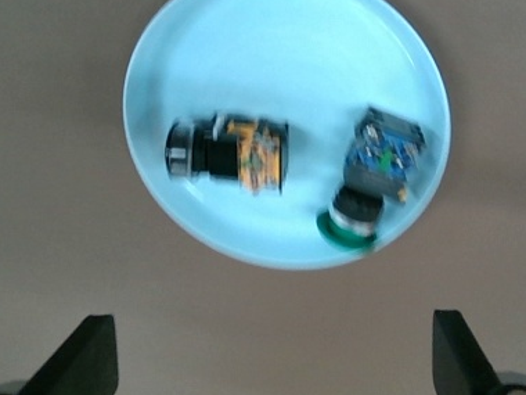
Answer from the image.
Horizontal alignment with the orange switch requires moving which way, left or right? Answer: Left, that's it.
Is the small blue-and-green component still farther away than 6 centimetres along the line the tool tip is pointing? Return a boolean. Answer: true
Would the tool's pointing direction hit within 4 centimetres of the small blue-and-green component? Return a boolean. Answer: false
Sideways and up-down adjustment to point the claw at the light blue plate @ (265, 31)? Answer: Go 1.6 centimetres to the left and 9.9 centimetres up.
